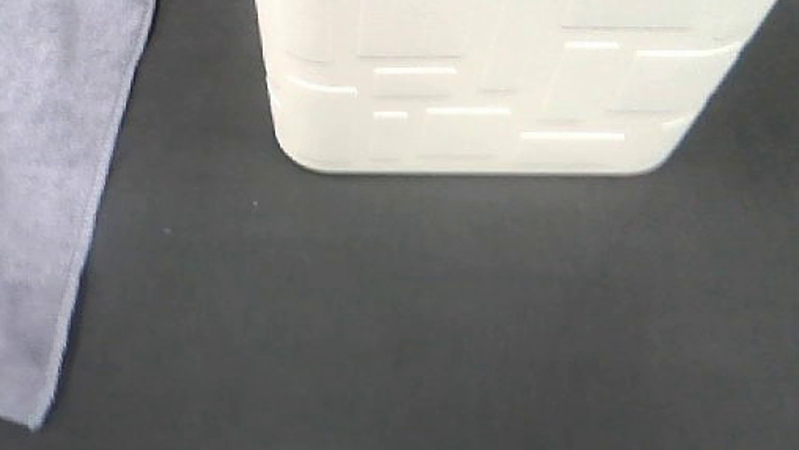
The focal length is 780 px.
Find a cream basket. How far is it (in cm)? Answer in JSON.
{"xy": [502, 79], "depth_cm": 35.7}
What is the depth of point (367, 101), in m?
0.372
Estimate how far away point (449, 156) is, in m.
0.407
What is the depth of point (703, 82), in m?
0.361
